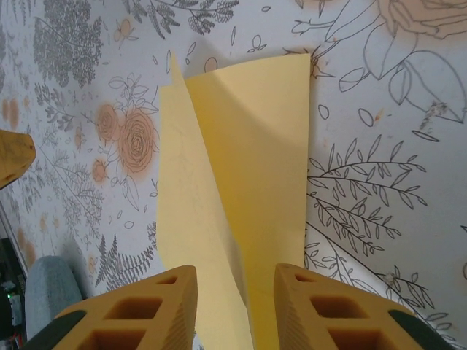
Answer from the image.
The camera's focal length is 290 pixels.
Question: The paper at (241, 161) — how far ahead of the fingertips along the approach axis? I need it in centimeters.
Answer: 5.2 cm.

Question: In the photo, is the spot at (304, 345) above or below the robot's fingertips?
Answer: Below.

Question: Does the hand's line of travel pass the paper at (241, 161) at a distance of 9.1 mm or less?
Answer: No.

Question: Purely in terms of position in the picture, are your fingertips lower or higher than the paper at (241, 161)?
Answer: Lower.

